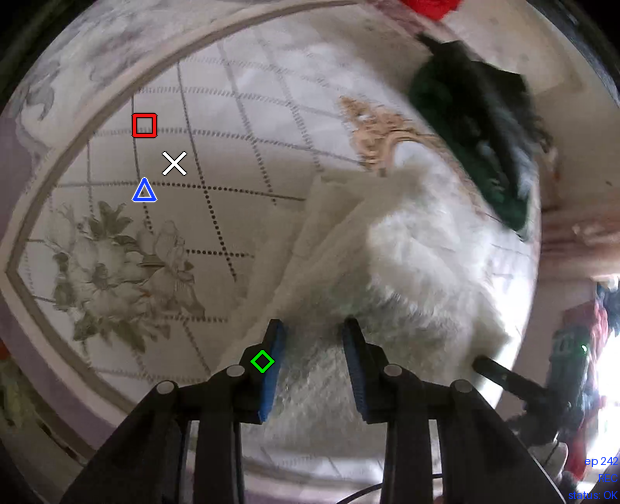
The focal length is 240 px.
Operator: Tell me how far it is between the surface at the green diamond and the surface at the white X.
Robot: 0.180 m
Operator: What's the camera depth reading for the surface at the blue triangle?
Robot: 0.160 m
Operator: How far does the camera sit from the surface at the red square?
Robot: 0.157 m
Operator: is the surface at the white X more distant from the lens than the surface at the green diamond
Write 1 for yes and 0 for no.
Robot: 1
